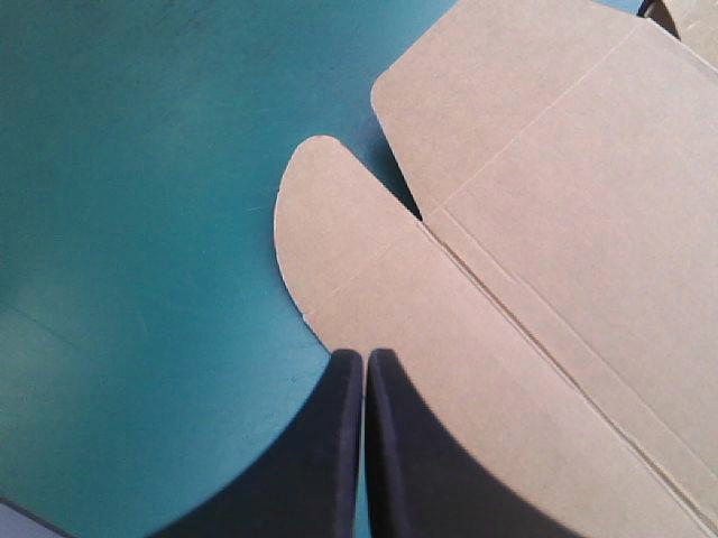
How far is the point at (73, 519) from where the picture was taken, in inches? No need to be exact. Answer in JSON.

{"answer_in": 12}

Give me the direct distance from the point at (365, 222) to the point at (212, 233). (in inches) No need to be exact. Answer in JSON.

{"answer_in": 4}

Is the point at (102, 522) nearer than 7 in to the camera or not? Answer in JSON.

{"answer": false}

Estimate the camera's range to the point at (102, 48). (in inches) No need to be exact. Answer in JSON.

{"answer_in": 17}

